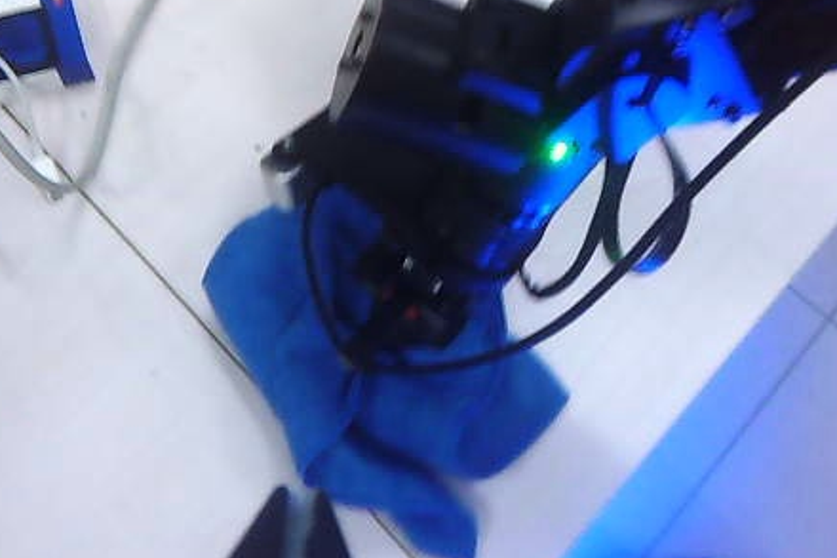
Question: Exercise: find the lateral displacement from the fingertips to the rag at 387,410.
Answer: Right: 0.3 inches.

Question: How far to go forward till I'm level with the rag at 387,410?
Answer: About 10.2 inches.

